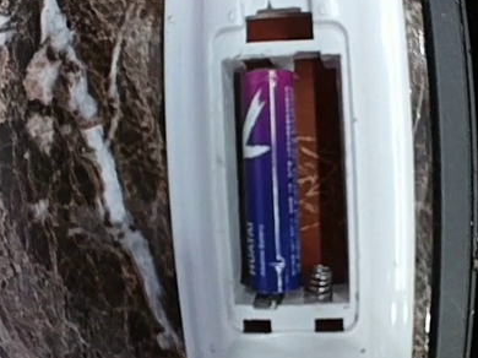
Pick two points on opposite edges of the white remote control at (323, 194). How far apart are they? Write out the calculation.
Real span ~ 4.7 cm
Edge pixels: (170, 201), (413, 191)
Span in pixels = sqrt((413 - 170)**2 + (201 - 191)**2) = 243 px
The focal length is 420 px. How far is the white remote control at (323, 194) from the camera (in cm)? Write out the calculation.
Distance from the camera = focal length * real span / span in pixels = 420 * 4.7 / 243 = 8.1 cm
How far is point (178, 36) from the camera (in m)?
0.078
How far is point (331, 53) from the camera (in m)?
0.073
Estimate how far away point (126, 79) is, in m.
0.094
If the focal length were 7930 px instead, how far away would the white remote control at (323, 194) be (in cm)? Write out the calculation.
Distance from the camera = focal length * real span / span in pixels = 7930 * 4.7 / 243 = 153.4 cm
